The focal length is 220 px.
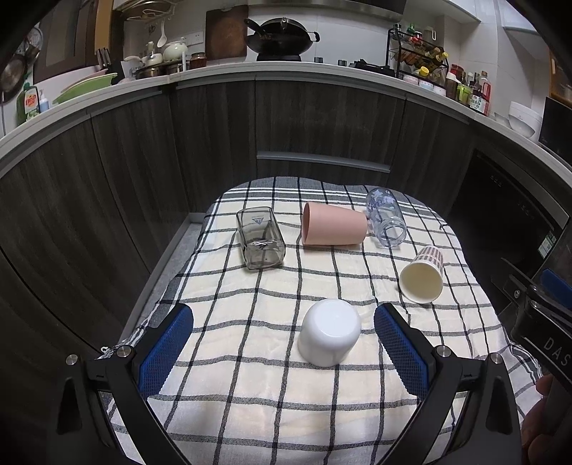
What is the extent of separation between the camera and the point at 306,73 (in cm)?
61.3

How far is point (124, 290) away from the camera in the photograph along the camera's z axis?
24.13 inches

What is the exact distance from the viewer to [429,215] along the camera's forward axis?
478mm

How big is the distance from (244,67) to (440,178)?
37.84 inches

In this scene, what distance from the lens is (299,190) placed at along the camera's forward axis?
1.728ft

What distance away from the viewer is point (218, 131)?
0.802 meters

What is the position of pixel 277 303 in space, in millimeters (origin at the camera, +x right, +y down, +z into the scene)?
(-8, 83, 296)

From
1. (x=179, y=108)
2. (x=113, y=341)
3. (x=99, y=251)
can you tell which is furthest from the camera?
(x=179, y=108)

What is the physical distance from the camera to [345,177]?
35.12 inches

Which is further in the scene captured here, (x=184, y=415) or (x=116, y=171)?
(x=116, y=171)

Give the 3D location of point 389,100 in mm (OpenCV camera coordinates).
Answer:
(409, -548, 636)

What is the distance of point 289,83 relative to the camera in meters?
0.649

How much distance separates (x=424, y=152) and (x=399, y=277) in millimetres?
765

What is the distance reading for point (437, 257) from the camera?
28.7cm

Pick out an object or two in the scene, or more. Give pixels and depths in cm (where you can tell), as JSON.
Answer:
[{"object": "smoky square glass", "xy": [261, 238]}, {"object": "checked cloth", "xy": [250, 393], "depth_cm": 19.9}, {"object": "clear plastic bottle", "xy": [386, 218]}, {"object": "pink cup", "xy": [334, 223], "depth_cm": 34.6}, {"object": "white cup", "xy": [329, 332], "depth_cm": 19.8}]

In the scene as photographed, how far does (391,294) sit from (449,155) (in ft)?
2.822

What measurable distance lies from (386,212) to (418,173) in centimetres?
67.0

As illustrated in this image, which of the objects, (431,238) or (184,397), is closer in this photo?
(184,397)
